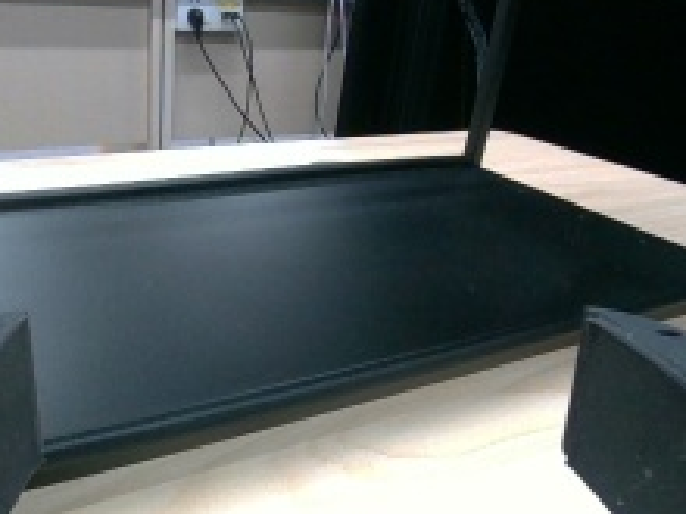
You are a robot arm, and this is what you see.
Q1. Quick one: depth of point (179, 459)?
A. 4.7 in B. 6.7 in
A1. B. 6.7 in

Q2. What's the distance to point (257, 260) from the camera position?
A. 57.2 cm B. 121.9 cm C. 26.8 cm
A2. C. 26.8 cm

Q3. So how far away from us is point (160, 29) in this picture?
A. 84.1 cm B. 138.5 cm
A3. B. 138.5 cm

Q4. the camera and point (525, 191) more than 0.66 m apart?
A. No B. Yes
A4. A. No

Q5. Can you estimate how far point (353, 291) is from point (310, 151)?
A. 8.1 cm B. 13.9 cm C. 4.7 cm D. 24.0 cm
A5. D. 24.0 cm

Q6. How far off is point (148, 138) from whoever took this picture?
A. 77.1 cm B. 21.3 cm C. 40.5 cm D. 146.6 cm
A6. D. 146.6 cm

